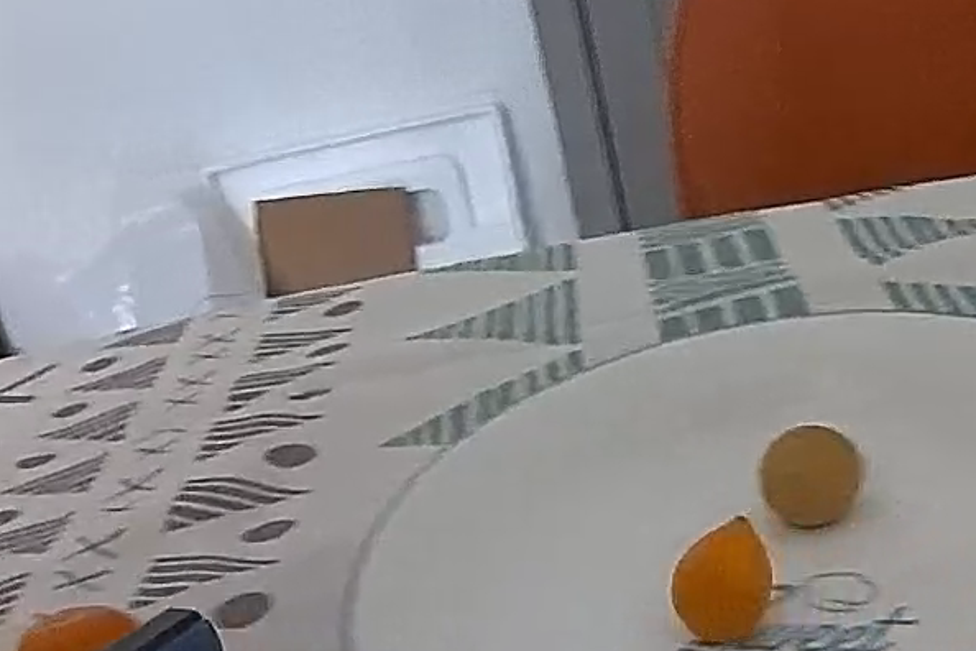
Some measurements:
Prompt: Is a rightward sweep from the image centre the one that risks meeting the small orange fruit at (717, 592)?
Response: yes

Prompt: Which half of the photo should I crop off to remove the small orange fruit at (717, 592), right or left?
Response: right

